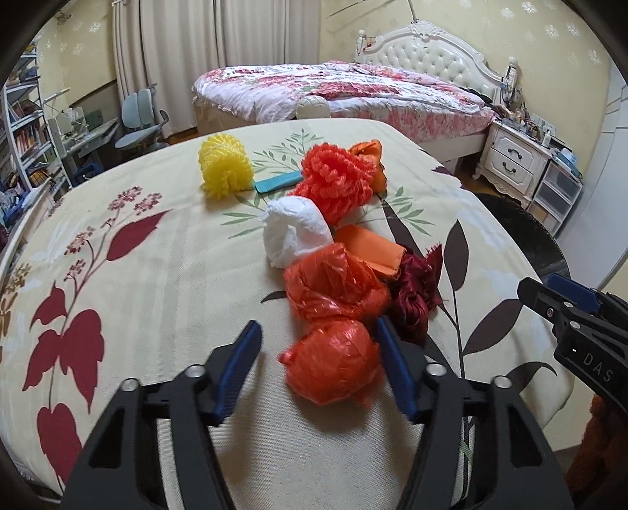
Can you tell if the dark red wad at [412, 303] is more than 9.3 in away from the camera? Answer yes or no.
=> No
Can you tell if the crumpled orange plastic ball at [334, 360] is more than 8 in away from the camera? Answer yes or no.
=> No
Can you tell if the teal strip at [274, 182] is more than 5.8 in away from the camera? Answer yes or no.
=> Yes
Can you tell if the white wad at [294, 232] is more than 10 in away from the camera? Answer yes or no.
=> No
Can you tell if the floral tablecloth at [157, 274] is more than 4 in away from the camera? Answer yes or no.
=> Yes
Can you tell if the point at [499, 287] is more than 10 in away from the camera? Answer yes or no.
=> No
